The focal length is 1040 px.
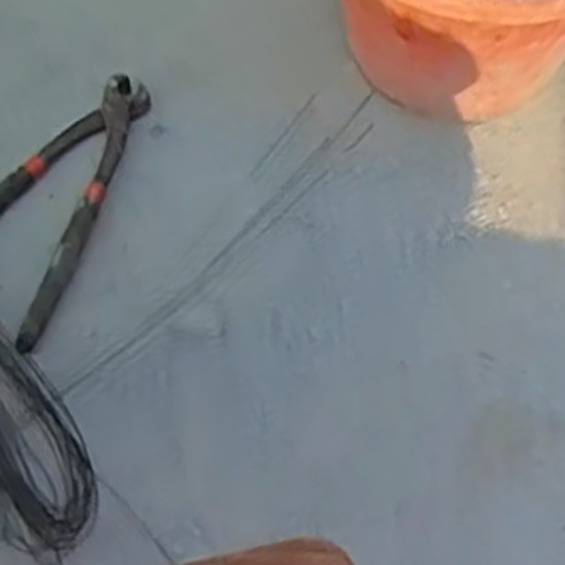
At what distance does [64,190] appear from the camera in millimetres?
741

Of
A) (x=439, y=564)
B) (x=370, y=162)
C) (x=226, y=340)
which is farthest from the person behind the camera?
(x=370, y=162)

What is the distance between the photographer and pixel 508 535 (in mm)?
601

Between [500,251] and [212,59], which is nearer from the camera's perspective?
[500,251]

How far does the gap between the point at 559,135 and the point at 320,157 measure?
172 mm

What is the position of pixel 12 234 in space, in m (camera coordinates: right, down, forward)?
(-0.190, -0.034, 0.738)

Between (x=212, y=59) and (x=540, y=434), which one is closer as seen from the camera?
(x=540, y=434)

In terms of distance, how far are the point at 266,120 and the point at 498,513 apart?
34.0 centimetres

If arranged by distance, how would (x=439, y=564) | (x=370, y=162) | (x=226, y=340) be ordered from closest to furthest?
(x=439, y=564), (x=226, y=340), (x=370, y=162)

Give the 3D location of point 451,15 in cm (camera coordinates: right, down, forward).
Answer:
(9.9, -15.6, 61.4)

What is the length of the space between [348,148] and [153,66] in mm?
158

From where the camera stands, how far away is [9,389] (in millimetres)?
659

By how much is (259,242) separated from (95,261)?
4.62 inches

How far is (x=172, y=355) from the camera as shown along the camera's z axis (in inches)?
25.95

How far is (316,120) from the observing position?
2.535 feet

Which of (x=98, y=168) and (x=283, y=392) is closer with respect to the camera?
(x=283, y=392)

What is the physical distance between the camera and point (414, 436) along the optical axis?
2.063 ft

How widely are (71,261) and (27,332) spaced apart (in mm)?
62

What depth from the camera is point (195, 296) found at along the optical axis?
676 mm

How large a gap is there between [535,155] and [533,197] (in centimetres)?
3.6

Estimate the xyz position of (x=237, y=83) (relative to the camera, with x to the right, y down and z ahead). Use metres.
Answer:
(-0.034, -0.152, 0.798)

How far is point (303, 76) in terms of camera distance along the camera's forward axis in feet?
2.600

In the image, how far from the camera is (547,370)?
2.114 feet
